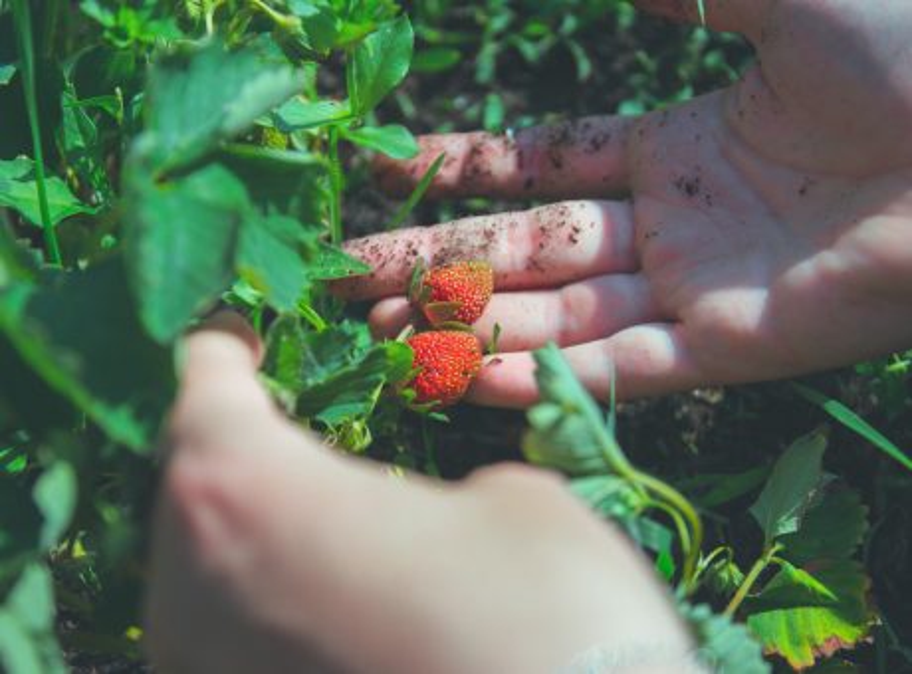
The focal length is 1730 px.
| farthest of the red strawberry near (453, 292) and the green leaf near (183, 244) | red strawberry |
